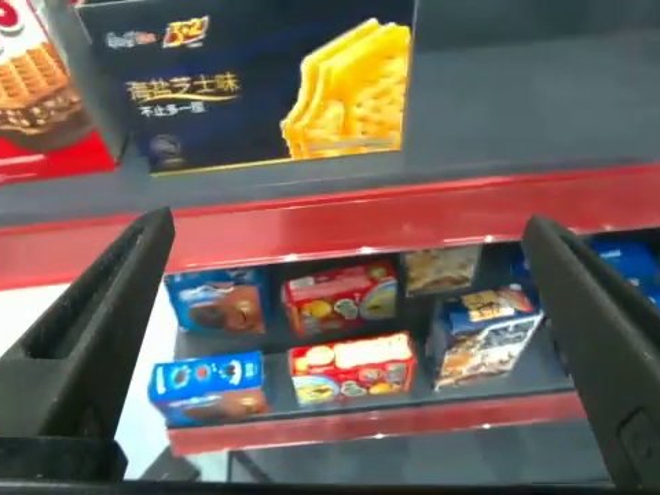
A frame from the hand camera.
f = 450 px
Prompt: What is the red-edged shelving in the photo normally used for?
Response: It is normally used for storing and displaying goods.

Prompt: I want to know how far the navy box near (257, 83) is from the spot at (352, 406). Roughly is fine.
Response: ~46 cm

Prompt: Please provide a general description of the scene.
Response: The photo shows dark grey shelves with red front edges, holding colourful packaged snack boxes. A large dark blue box picturing yellow crackers and part of a red box stand on the upper shelf, while smaller blue and red boxes are arranged below. Two black gripper fingers extend into view from the left and right.

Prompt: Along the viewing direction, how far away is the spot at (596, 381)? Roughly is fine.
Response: ~9 cm

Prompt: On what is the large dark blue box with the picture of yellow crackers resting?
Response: On the upper dark grey shelf.

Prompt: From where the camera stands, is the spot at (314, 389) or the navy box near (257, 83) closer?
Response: The navy box near (257, 83)

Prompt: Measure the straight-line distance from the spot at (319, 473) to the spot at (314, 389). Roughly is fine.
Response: ~40 cm

